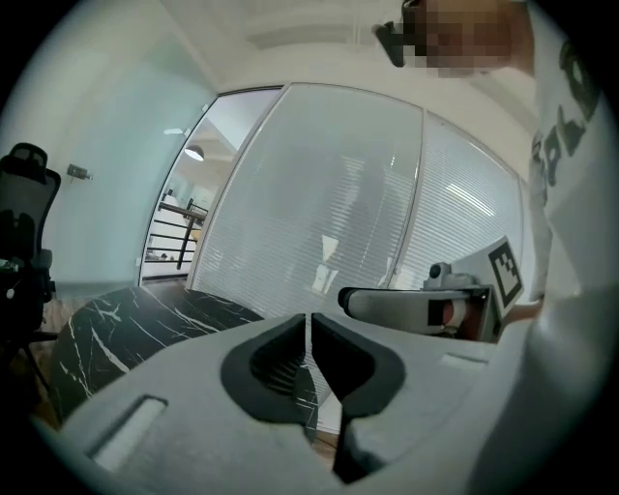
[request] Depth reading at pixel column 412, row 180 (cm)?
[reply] 68.5 cm
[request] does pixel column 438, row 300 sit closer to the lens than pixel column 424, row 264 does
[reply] yes
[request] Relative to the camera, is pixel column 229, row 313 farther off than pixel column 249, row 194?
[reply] no
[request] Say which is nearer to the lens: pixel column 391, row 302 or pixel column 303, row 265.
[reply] pixel column 391, row 302
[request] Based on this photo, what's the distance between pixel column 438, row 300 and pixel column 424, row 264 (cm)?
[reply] 74.8 cm
